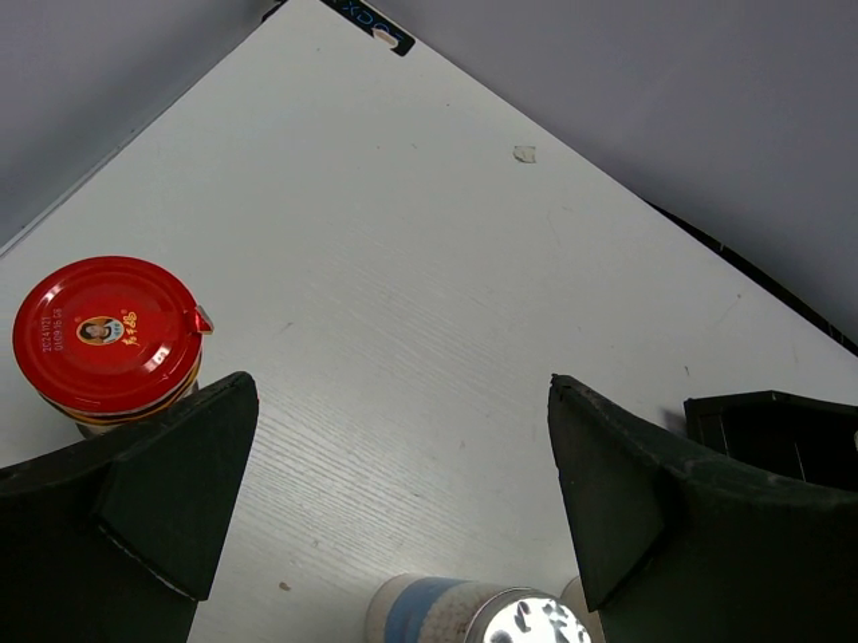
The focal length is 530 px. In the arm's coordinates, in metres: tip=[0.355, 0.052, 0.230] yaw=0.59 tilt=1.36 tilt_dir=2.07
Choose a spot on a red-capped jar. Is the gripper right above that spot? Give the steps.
Red-capped jar: pixel (106, 330)
Where the gripper would land: (272, 491)
Error right in the image ≈ -0.090 m
Error up in the image ≈ 0.036 m
Image right, in the arm's axes = (cos(yaw), sin(yaw)) = (cos(0.59), sin(0.59)) = (0.831, 0.556)
Image up, in the arm's axes = (-sin(yaw), cos(yaw)) = (-0.556, 0.831)
Move = error right * image right + error up * image up = -0.090 * (0.831, 0.556) + 0.036 * (-0.556, 0.831) = (-0.095, -0.020) m
Target = tip + move = (0.355, 0.052) + (-0.095, -0.020) = (0.260, 0.032) m
Length of the move = sqrt((-0.095)^2 + (-0.020)^2) = 0.097 m
Lined up (within 0.02 m)? 0.097 >= 0.02, so no
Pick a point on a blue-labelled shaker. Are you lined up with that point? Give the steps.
Blue-labelled shaker: pixel (463, 618)
Where the gripper would land: (272, 491)
Error right in the image ≈ 0.065 m
Error up in the image ≈ -0.064 m
Image right, in the arm's axes = (cos(yaw), sin(yaw)) = (cos(0.59), sin(0.59)) = (0.831, 0.556)
Image up, in the arm's axes = (-sin(yaw), cos(yaw)) = (-0.556, 0.831)
Move = error right * image right + error up * image up = 0.065 * (0.831, 0.556) + (-0.064) * (-0.556, 0.831) = (0.090, -0.017) m
Target = tip + move = (0.355, 0.052) + (0.090, -0.017) = (0.445, 0.035) m
Length of the move = sqrt(0.090^2 + (-0.017)^2) = 0.092 m
Lined up (within 0.02 m)? 0.092 >= 0.02, so no
